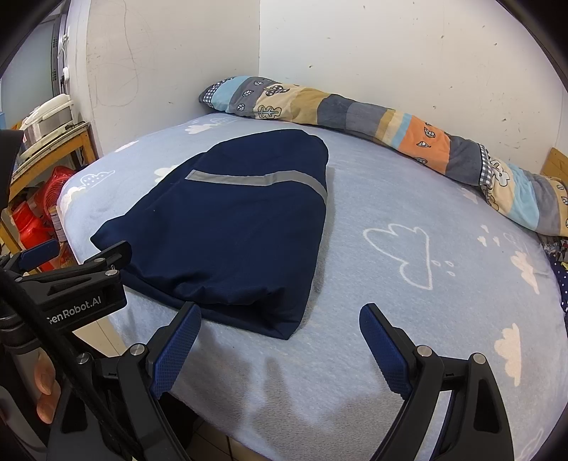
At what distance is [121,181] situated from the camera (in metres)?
0.41

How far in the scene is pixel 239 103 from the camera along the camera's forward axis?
2.568 ft

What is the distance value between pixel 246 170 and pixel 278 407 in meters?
0.29

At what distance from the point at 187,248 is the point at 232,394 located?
15.3 cm

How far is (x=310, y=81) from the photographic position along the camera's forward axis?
1.03 meters

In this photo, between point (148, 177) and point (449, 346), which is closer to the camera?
point (449, 346)

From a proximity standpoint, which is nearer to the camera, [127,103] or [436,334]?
[436,334]

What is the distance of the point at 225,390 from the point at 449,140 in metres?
0.88

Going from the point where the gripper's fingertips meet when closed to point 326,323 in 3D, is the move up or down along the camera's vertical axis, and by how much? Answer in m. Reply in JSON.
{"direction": "down", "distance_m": 0.044}

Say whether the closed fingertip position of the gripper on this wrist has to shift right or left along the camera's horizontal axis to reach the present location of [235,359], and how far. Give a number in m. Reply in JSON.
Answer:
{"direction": "left", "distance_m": 0.043}

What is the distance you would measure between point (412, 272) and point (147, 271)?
322mm

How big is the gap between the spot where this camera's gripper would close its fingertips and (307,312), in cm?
10.0

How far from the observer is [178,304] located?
0.21 m

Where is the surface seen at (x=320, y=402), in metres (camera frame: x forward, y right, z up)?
(0.152, 0.036, -0.139)

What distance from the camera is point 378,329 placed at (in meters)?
0.08

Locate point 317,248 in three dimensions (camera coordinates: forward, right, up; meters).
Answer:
(0.234, 0.042, -0.004)

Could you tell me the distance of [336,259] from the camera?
0.27 m

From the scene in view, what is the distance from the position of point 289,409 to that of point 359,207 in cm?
31.8

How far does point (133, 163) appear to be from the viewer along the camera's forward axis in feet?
1.57

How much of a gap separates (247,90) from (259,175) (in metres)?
0.75

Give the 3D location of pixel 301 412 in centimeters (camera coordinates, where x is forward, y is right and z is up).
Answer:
(14.7, 1.9, -14.5)

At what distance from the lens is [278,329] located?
0.20 m

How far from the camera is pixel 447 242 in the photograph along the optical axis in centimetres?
30.1

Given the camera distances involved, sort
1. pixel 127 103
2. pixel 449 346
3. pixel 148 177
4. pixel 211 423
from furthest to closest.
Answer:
pixel 127 103 → pixel 148 177 → pixel 449 346 → pixel 211 423

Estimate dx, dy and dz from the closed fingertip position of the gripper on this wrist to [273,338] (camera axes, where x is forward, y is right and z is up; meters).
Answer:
(0.070, -0.007, -0.055)

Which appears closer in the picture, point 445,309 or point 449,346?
point 449,346

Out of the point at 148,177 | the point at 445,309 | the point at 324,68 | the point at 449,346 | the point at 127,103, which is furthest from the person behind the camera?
the point at 324,68
